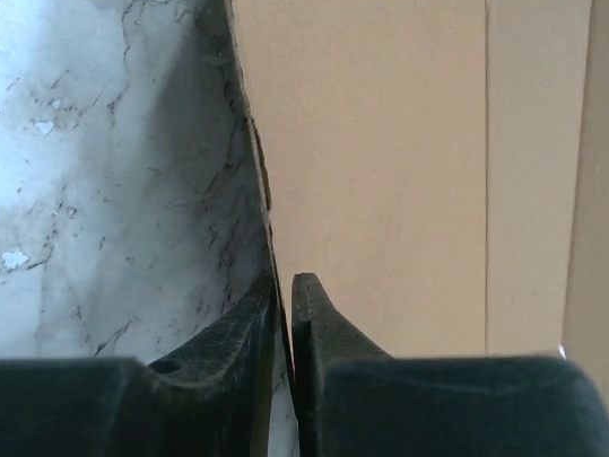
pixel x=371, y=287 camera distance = 9 in
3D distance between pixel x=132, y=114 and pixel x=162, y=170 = 1 in
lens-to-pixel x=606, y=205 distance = 10 in
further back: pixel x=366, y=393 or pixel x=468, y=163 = pixel x=468, y=163
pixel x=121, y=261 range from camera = 6 in
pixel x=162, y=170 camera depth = 7 in
